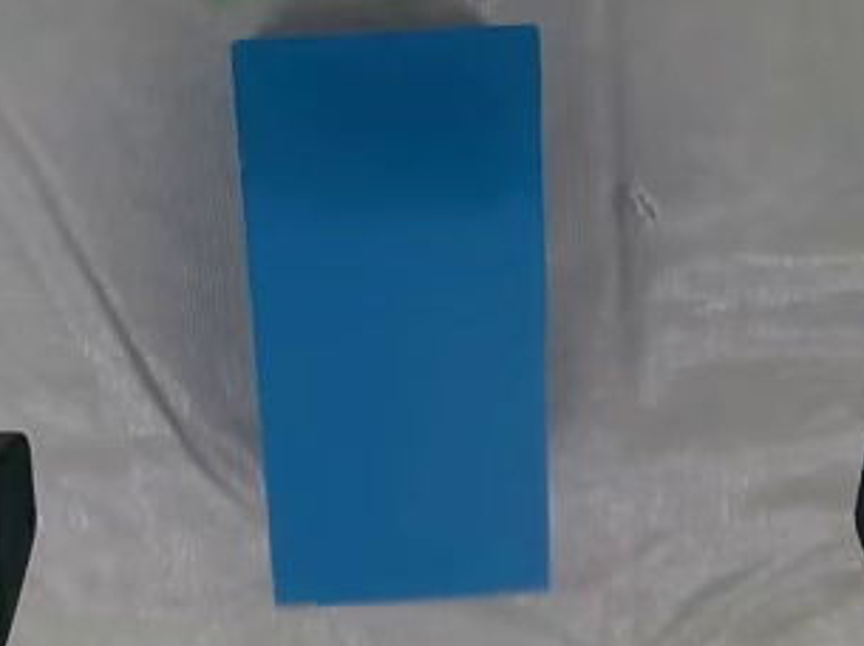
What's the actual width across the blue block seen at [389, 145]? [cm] Roughly 3.9 cm.
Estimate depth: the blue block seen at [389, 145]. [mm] Roughly 145 mm.
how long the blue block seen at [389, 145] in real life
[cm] Roughly 7.8 cm.
